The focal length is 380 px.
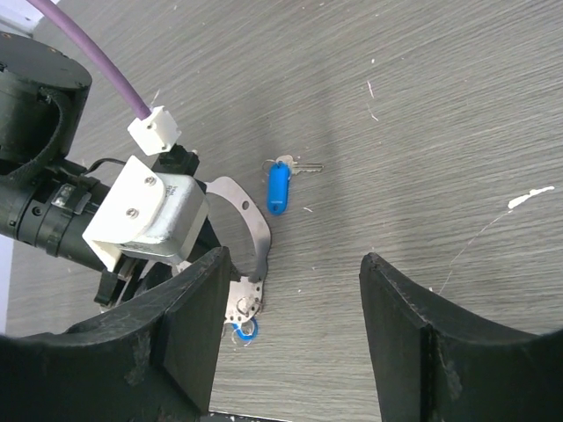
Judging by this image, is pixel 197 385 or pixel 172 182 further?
pixel 172 182

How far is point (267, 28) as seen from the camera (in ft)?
1.316

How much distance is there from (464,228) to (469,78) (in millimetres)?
109

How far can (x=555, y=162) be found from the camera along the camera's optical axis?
0.227 meters

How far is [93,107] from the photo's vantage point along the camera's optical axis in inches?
23.96

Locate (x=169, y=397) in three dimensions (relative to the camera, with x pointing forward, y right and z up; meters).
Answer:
(0.085, -0.025, -0.041)

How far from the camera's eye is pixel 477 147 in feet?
0.843

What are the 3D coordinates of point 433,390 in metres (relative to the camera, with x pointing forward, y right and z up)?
(0.069, 0.028, -0.034)

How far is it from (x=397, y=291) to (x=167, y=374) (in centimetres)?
6.0

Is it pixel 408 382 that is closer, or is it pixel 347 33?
pixel 408 382

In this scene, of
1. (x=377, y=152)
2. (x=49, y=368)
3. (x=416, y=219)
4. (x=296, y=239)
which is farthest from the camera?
(x=296, y=239)

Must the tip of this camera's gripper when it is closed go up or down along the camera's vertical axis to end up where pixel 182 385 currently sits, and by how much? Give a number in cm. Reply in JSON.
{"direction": "down", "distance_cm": 2.3}

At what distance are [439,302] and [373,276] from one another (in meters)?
0.032

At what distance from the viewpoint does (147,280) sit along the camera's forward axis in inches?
9.64

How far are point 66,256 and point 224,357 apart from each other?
18.2cm

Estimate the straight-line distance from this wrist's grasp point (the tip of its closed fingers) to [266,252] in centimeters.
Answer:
20.7

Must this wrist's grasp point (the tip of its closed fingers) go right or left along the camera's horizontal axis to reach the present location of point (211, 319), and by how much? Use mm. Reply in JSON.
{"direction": "left", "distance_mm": 27}

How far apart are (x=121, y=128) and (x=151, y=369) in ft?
1.749

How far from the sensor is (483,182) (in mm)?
251

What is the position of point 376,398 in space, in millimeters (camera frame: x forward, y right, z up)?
(272, 70, -138)

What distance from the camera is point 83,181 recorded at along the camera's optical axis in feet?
0.843

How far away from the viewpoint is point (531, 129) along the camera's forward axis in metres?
0.238

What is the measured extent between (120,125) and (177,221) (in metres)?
0.421

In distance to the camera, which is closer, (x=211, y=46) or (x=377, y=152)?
(x=377, y=152)

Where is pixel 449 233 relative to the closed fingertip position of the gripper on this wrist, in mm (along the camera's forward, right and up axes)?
(110, 113, 4)

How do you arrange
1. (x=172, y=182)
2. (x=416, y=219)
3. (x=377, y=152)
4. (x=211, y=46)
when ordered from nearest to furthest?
(x=172, y=182) → (x=416, y=219) → (x=377, y=152) → (x=211, y=46)

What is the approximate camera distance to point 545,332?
0.225 m
